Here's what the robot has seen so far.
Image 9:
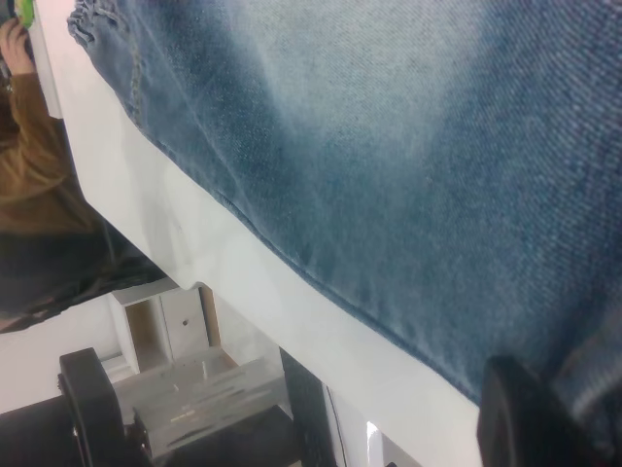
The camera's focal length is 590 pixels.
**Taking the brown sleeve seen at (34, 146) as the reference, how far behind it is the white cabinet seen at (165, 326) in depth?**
Approximately 1926 mm.

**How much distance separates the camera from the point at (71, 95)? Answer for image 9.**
Approximately 691 mm.

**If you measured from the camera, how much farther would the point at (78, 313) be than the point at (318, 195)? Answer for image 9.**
I'd say 3252 mm.

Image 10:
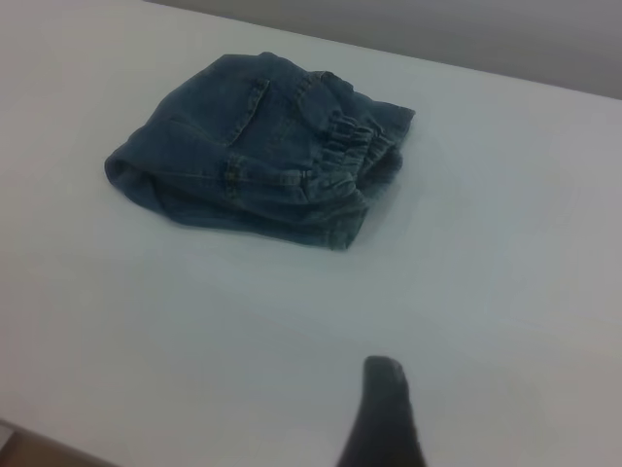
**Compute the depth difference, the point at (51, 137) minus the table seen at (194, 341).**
167 mm farther.

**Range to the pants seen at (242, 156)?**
About 561 mm.

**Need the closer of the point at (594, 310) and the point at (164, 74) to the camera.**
The point at (594, 310) is nearer.

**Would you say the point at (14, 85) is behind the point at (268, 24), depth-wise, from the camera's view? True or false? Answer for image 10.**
false

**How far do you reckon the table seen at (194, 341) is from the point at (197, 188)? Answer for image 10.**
That's roughly 145 mm.

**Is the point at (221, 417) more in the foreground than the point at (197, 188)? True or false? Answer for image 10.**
true

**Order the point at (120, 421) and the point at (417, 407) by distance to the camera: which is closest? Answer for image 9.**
That would be the point at (417, 407).

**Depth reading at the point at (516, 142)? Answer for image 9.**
That's 151 mm.

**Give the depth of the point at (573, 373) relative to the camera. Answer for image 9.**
Looks like 120 mm.

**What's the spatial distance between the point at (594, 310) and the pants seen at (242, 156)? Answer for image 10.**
That's roughly 345 mm.

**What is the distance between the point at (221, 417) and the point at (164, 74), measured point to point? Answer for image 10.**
Roughly 462 mm.

